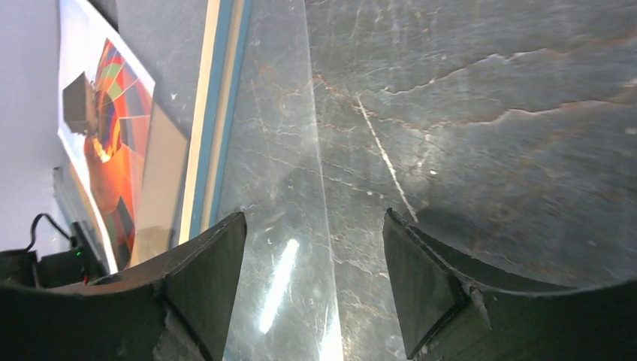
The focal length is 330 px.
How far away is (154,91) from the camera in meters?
0.327

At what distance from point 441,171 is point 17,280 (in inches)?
25.87

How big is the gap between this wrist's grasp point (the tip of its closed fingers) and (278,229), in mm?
75

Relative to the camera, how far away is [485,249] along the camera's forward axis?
131 millimetres

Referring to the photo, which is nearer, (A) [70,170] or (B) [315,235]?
(B) [315,235]

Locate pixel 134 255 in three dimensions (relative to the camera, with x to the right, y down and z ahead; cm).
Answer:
(-23.5, 9.5, 41.7)

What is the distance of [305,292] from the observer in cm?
20.7

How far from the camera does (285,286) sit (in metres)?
0.219

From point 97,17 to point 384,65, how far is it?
0.443 metres

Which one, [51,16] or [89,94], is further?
[51,16]

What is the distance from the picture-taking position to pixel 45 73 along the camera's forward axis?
2.182 ft

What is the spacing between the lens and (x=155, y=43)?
0.316m

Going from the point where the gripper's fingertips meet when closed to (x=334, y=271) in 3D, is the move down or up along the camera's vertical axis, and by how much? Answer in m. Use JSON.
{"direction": "down", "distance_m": 0.035}

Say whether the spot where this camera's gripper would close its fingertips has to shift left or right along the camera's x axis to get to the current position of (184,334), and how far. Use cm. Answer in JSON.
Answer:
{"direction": "left", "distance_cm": 3.1}

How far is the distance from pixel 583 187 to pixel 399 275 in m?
0.068

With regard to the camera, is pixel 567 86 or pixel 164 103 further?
pixel 164 103

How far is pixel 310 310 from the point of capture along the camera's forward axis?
0.205m

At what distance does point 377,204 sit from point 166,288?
4.45 inches

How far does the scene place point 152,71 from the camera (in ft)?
1.080

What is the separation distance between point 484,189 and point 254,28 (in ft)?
0.563

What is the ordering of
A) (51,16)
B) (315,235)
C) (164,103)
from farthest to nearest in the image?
(51,16) > (164,103) > (315,235)

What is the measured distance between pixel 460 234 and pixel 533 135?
0.156 feet

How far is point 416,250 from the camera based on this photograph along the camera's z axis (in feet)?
0.323

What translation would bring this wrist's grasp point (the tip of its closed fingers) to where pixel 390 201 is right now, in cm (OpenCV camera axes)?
(3.7, -0.7, 0.9)

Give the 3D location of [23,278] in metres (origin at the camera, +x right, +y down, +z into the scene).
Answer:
(-0.467, 0.154, 0.513)

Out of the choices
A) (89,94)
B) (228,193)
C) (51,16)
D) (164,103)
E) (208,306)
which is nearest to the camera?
(208,306)

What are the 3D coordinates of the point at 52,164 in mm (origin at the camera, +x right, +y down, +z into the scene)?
(-626, -41, 764)
